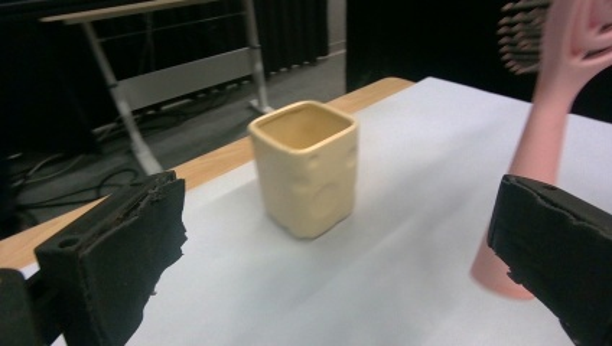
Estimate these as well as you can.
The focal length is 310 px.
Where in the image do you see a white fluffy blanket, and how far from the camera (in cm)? Not found.
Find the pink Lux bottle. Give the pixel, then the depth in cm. Not visible.
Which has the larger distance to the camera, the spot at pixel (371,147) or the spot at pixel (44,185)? The spot at pixel (44,185).
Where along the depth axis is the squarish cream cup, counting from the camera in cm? 26.2 cm.
